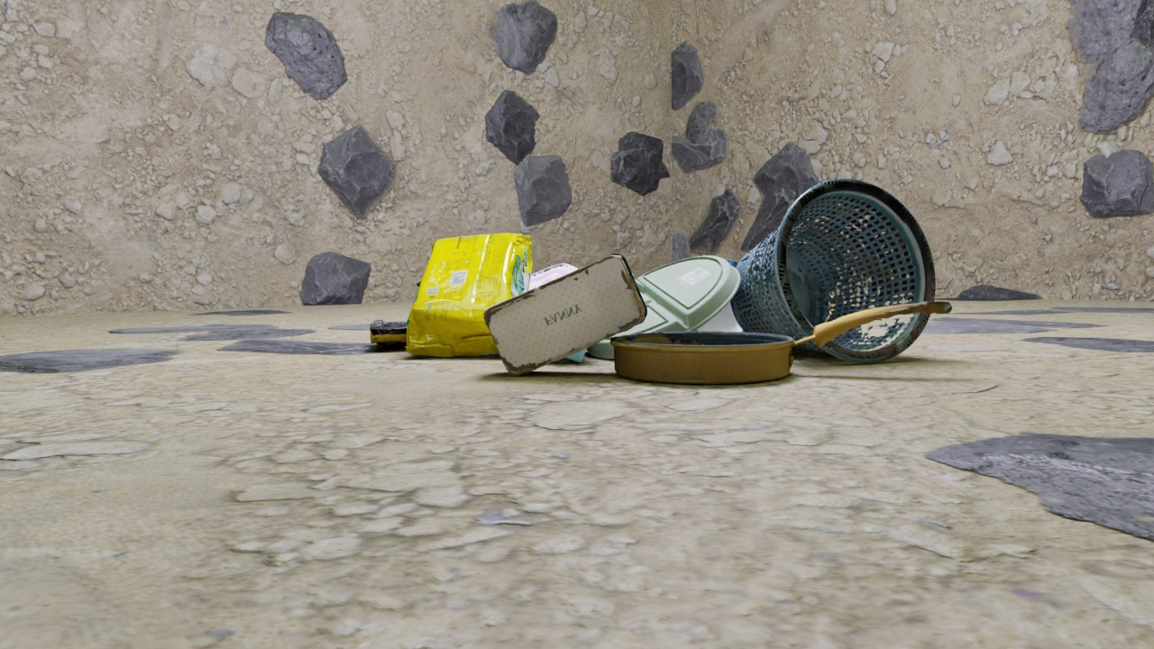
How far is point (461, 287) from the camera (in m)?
1.141
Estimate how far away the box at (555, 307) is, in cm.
91.8
